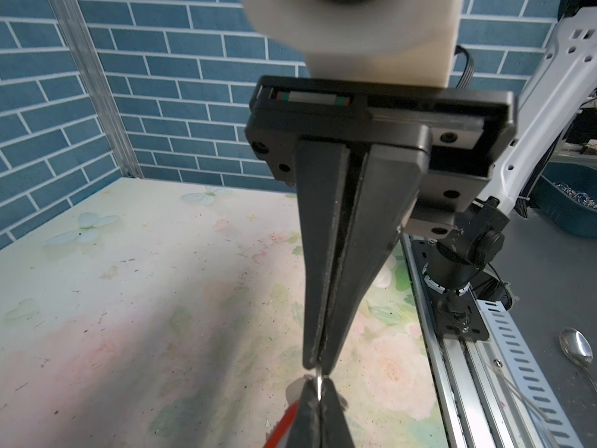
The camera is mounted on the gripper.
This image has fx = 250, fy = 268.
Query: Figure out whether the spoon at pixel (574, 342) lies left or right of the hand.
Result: right
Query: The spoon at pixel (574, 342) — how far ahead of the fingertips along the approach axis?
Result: 17.4 cm
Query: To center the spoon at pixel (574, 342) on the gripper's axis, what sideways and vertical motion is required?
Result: right 33.6 cm, down 17.2 cm
